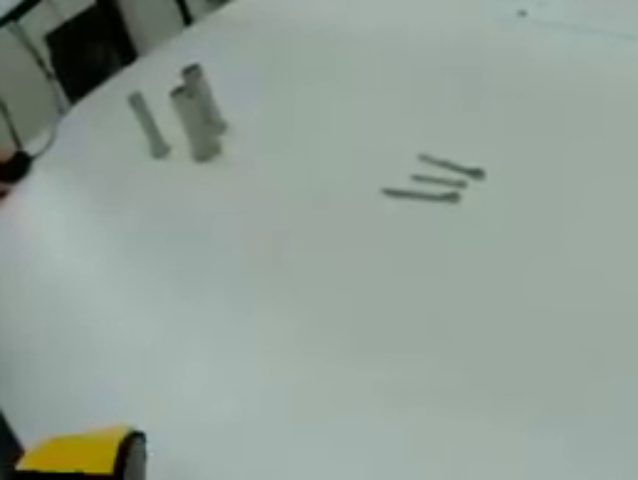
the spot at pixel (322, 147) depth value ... 40.0 centimetres
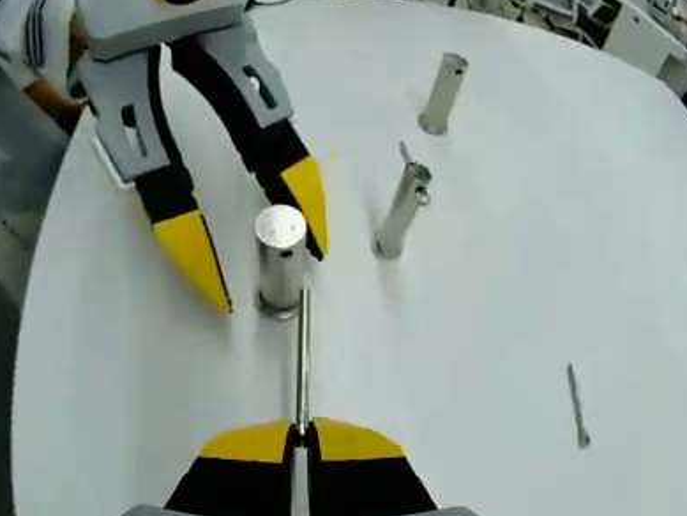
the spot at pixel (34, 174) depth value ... 20.0 centimetres
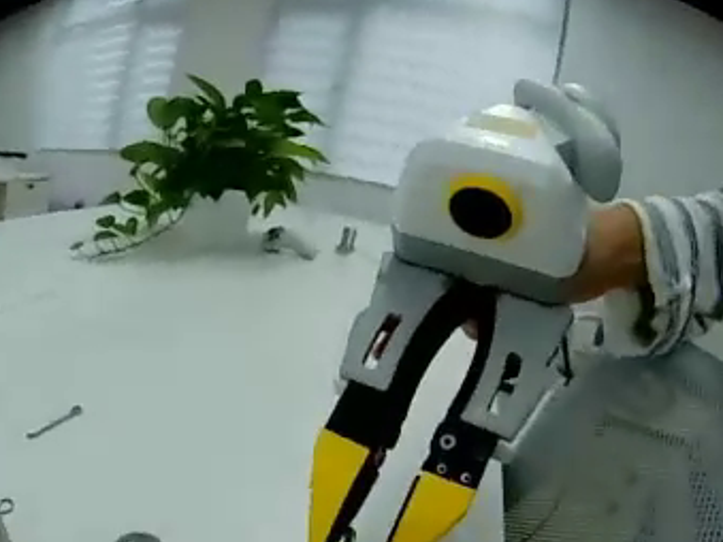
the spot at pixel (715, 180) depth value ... 186.5 centimetres
